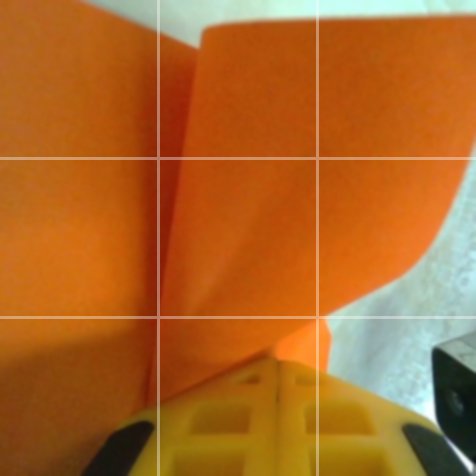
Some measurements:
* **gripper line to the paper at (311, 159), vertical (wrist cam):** 5 centimeters up.
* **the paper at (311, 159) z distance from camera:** 7 centimeters.
